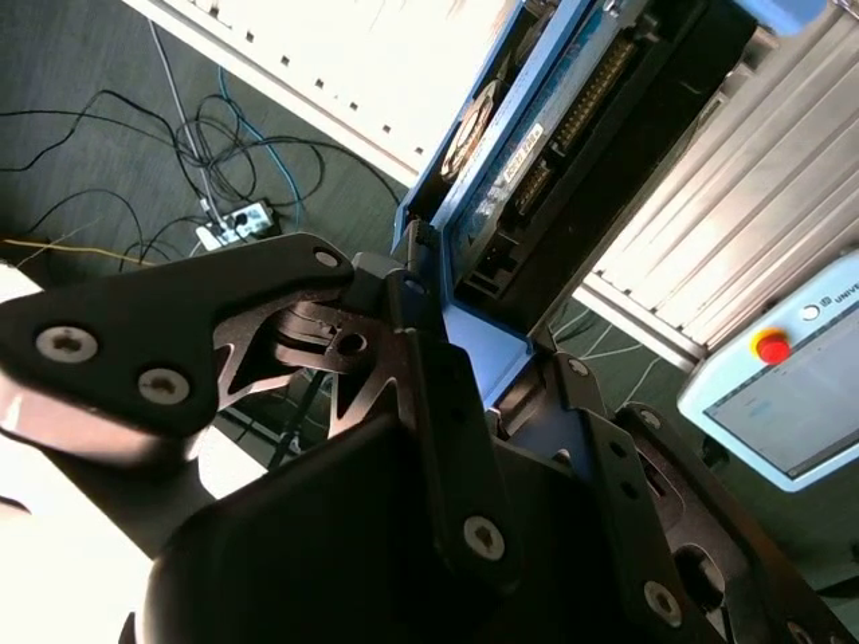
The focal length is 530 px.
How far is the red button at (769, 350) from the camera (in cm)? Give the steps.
True size ≈ 3.1 cm
Edges: (758, 354), (788, 344)
Apparent size = √((788 − 758)² + (354 − 344)²) = 32 px
Distance from the camera = focal length × true size / apparent size = 530 × 3.1 / 32 = 51.3 cm
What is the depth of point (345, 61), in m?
0.521
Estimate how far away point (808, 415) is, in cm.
61.0
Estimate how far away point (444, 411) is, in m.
0.083
